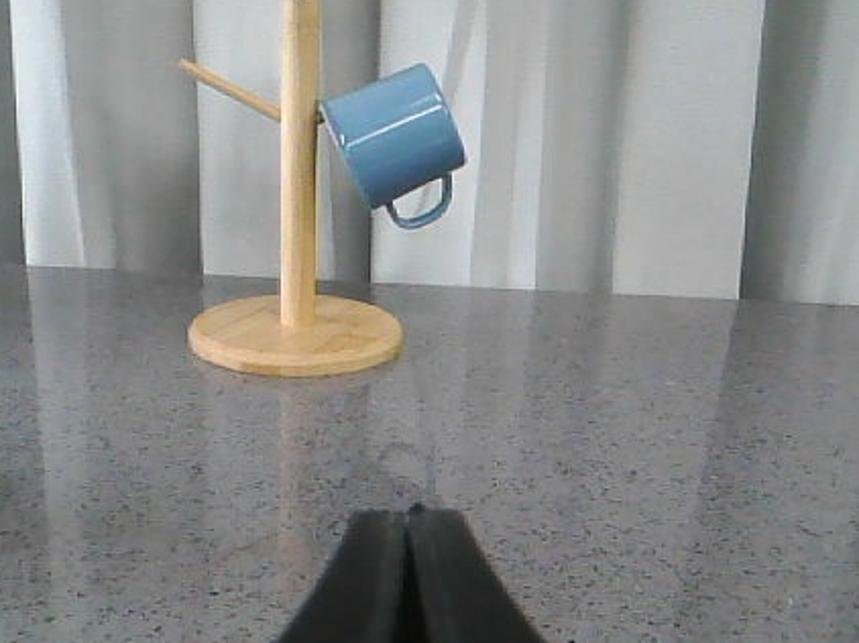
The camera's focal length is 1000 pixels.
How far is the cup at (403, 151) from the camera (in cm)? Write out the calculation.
Actual size ≈ 6.7 cm
Endpoints: (351, 172), (457, 130)
Size in pixels = √((457 - 351)² + (172 - 130)²) = 114 px
Distance = focal length × actual size / size in pixels = 1000 × 6.7 / 114 = 58.8 cm
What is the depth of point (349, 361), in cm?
58.1
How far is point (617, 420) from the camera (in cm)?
52.9
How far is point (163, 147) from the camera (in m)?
0.78
